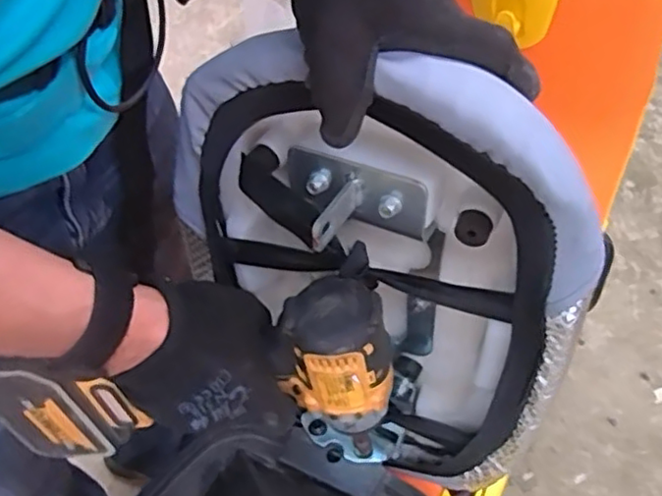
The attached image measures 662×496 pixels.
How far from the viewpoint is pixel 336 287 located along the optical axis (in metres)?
0.398

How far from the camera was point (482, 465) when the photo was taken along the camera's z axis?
0.474 meters

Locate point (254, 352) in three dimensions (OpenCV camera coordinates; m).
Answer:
(-0.047, 0.064, 0.395)

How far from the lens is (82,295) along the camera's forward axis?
32.2 centimetres

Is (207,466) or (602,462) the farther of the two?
(602,462)

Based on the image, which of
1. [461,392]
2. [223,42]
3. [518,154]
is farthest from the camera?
[223,42]

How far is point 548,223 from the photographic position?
322mm

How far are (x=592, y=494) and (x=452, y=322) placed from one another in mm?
872

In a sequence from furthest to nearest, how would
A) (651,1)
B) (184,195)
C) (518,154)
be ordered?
(651,1) → (184,195) → (518,154)

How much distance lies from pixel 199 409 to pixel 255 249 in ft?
0.392

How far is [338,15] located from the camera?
306 millimetres

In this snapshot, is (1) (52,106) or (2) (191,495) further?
(2) (191,495)

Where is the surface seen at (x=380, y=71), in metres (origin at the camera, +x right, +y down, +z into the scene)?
(0.025, -0.088, 0.316)

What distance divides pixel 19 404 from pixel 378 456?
276 millimetres

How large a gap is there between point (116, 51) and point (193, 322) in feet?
0.675

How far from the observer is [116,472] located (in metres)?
1.087

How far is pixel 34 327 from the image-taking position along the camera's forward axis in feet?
1.008

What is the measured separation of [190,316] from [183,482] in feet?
0.767

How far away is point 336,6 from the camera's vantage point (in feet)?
0.998

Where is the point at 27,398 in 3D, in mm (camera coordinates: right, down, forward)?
(-196, 97, 411)

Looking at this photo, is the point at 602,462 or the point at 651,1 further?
the point at 602,462

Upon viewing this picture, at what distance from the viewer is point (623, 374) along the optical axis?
50.61 inches

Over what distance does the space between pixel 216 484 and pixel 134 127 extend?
30.1 cm
